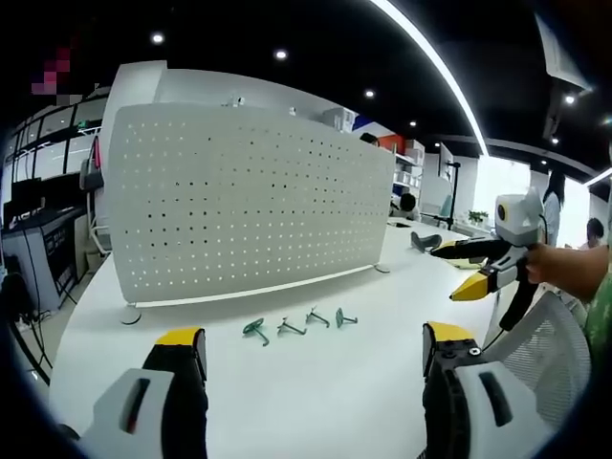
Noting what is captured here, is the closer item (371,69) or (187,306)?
(187,306)

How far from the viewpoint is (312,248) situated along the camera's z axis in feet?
1.55

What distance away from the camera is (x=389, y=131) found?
13.628 feet

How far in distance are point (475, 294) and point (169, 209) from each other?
18.02 inches

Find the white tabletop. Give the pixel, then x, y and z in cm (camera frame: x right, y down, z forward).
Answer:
(315, 392), at (0.5, 20.0, 19.9)

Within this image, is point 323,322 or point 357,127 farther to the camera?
point 357,127

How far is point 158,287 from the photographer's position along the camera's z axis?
290 millimetres

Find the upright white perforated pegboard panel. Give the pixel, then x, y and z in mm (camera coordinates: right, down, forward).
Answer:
(244, 201), at (-122, -60, 353)

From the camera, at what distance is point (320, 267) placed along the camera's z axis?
0.51 metres

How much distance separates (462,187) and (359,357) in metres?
5.88

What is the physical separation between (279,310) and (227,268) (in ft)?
0.43

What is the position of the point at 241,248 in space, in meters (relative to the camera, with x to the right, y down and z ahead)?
(-0.134, 0.027, 0.373)

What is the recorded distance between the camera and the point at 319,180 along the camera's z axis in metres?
0.43

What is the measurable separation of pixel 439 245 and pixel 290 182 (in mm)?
825

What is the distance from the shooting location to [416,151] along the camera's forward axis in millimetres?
4027

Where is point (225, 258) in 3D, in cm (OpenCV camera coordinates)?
(-16.4, 4.7, 36.0)

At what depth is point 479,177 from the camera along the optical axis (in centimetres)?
380.3

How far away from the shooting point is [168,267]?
29.7cm

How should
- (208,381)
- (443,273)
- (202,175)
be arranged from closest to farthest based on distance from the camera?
(208,381) < (202,175) < (443,273)
